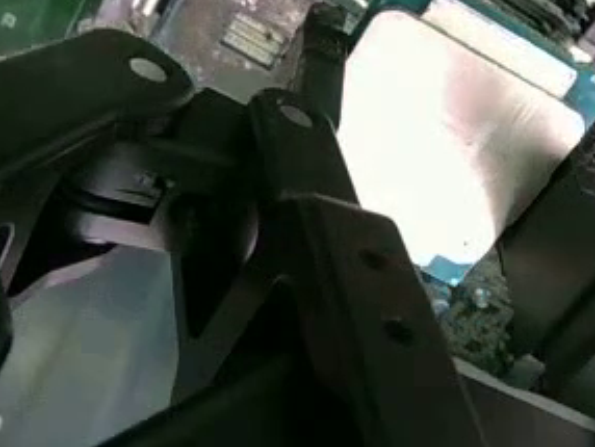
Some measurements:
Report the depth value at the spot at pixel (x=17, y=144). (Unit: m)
0.08 m
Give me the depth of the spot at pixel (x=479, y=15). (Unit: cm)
13 cm
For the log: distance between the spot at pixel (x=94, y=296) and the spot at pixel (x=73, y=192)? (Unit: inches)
8 in
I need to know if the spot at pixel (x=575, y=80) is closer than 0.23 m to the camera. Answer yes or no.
yes
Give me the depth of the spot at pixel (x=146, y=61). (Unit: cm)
11 cm
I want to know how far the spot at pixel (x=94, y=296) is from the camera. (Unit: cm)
29 cm
